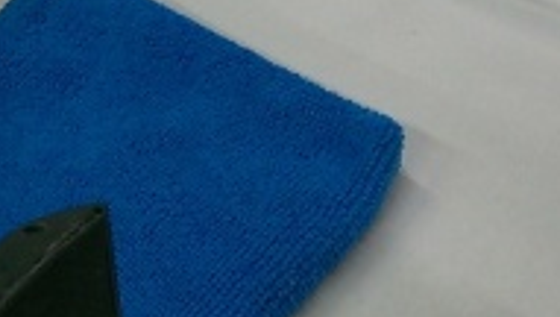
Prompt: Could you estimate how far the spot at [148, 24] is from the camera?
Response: 21.9cm.

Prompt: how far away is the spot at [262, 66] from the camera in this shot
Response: 19.0cm.

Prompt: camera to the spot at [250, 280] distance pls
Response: 15.2cm.

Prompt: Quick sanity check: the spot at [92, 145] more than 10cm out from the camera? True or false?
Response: True.

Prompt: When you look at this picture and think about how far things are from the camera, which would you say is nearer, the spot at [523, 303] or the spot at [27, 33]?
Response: The spot at [523, 303].

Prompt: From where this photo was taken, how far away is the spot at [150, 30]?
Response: 21.7cm.

